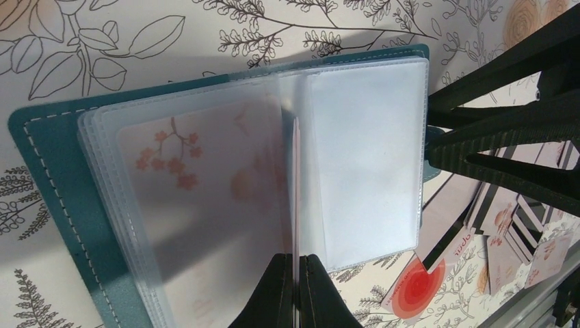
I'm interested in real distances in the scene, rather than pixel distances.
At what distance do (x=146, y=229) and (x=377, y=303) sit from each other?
155 mm

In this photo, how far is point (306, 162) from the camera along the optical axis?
12.2cm

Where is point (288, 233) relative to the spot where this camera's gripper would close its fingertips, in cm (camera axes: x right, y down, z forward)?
(-0.3, -0.5, 3.1)

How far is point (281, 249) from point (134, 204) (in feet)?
0.20

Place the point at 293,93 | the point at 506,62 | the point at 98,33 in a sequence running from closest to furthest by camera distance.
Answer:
1. the point at 98,33
2. the point at 293,93
3. the point at 506,62

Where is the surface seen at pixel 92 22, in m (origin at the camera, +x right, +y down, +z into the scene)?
(-0.057, -0.041, 0.085)

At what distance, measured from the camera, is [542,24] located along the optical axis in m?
0.20

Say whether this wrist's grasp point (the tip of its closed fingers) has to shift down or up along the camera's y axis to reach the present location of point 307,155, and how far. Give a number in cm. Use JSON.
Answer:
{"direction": "up", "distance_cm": 3.8}

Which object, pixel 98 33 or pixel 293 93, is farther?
pixel 293 93

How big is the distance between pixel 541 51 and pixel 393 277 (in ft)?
0.48

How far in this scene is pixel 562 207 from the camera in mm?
127

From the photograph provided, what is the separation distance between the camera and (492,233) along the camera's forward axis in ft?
0.76

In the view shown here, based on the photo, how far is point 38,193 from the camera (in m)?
0.09

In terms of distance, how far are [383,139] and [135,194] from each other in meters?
0.10

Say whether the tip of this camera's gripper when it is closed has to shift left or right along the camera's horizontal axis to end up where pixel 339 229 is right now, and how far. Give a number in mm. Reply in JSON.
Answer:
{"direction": "right", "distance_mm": 21}

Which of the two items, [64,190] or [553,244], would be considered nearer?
[64,190]

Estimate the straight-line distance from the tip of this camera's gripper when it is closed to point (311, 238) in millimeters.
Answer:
39

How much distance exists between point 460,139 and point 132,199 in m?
0.13

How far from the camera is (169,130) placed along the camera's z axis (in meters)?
0.10

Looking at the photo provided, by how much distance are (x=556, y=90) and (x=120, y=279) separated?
8.14 inches

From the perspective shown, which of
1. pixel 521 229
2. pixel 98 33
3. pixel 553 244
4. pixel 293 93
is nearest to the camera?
pixel 98 33

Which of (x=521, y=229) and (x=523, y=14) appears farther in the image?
(x=521, y=229)

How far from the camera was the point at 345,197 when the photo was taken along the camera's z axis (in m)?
0.13

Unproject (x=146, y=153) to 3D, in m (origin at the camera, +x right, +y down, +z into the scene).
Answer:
(-0.048, -0.003, 0.097)

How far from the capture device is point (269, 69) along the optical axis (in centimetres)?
11.3

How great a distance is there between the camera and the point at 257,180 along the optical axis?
4.52 inches

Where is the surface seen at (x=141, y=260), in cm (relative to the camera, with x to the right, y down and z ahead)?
(-5.5, 3.5, 10.7)
